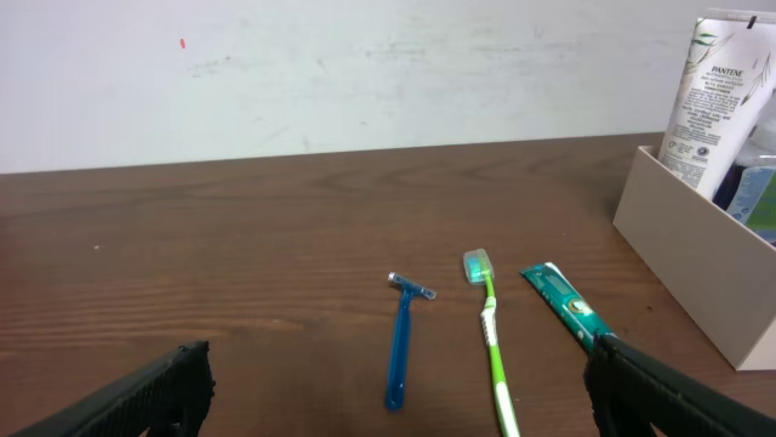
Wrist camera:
Operator: The gripper tips — how far from the blue razor @ column 414, row 290?
Robot: 25.7cm
Operator: would 9cm of forward travel leave the gripper short of the toothbrush @ column 478, row 267
Robot: yes
Operator: Camera distance of the teal toothpaste tube @ column 583, row 322?
Robot: 29.7cm
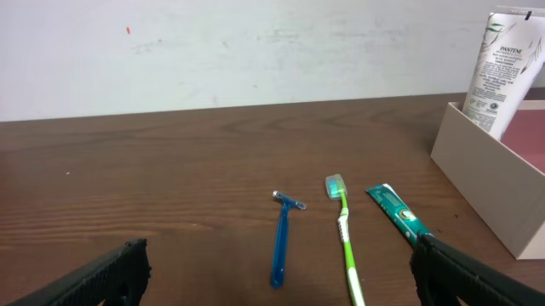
Operator: The gripper tips — how far from the toothbrush @ column 335, row 187?
Robot: 27.6cm
Operator: would 30cm of forward travel leave the gripper short of the blue razor @ column 290, row 203
Robot: no
Operator: Camera distance of the teal toothpaste tube @ column 383, row 194?
Robot: 34.7cm
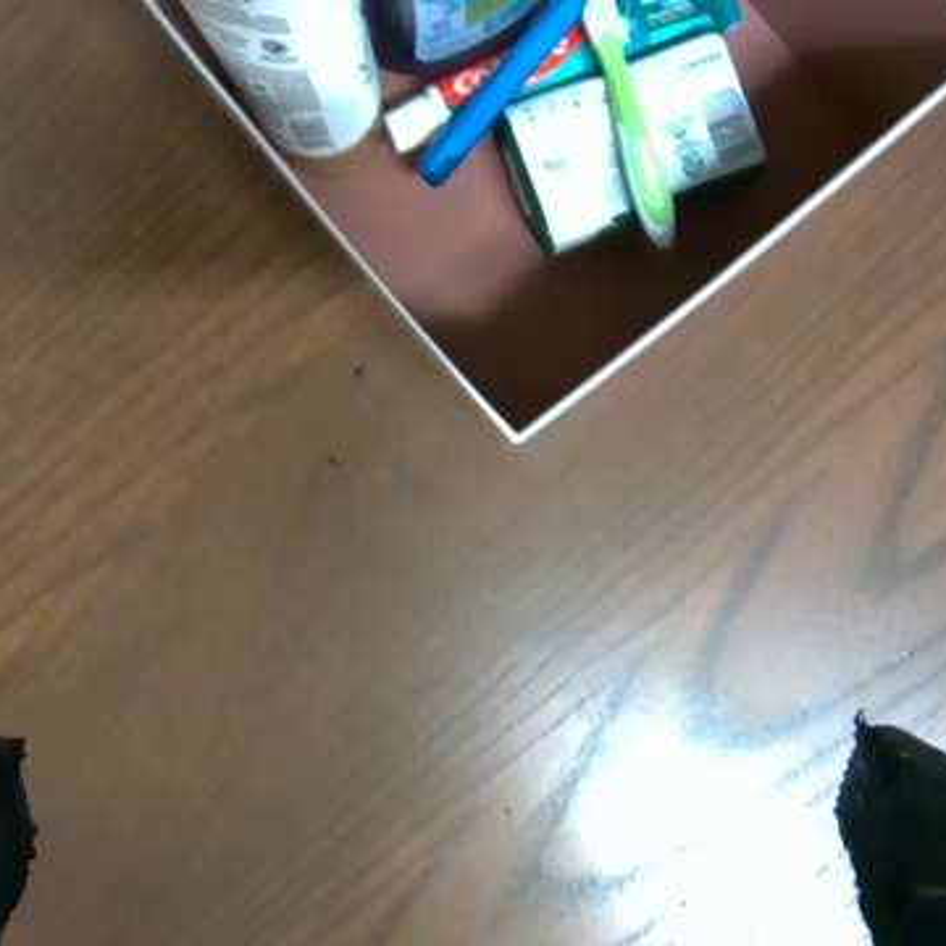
Operator: The gripper tips — how far from the toothbrush @ column 650, row 214?
Robot: 25.3cm
